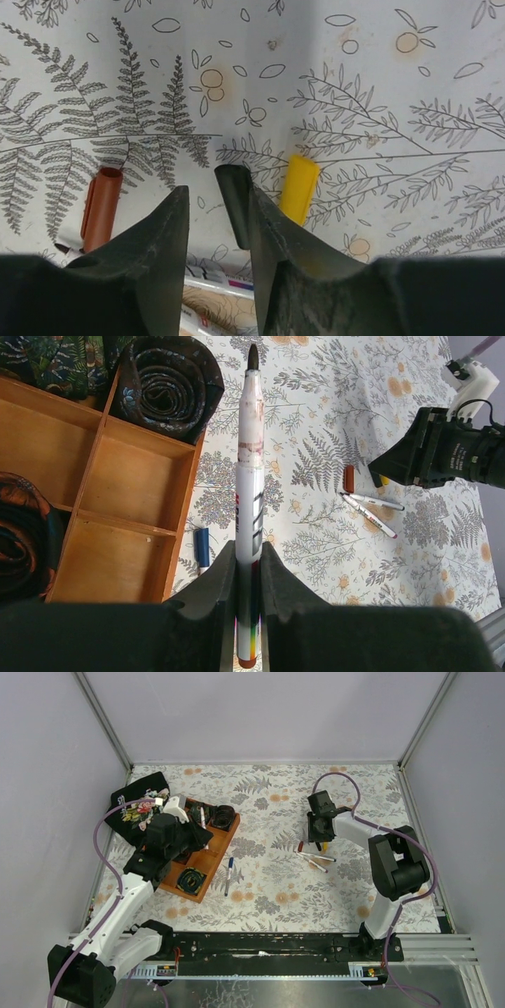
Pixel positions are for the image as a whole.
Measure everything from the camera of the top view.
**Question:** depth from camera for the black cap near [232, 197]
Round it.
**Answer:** 6 inches

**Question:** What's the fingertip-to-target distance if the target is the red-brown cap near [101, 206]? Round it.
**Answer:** 2 inches

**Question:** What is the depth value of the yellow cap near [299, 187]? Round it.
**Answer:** 6 inches

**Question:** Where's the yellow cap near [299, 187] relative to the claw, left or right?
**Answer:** right

